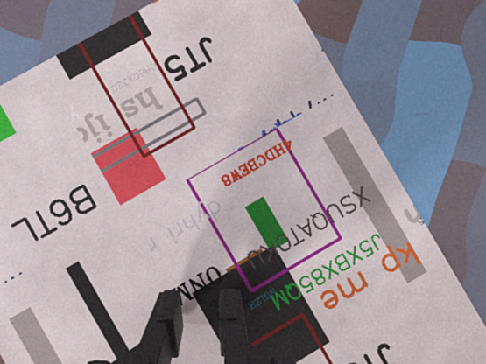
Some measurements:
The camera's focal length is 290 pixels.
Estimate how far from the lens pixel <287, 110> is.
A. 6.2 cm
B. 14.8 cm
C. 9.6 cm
B. 14.8 cm
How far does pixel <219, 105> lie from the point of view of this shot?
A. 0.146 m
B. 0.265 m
A. 0.146 m
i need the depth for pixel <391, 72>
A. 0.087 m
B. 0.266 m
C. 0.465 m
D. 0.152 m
D. 0.152 m
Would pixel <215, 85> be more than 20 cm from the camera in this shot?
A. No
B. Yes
A. No
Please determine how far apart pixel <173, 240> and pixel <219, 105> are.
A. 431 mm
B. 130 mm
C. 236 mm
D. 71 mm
D. 71 mm
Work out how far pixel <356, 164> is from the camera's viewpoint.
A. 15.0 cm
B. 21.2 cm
A. 15.0 cm
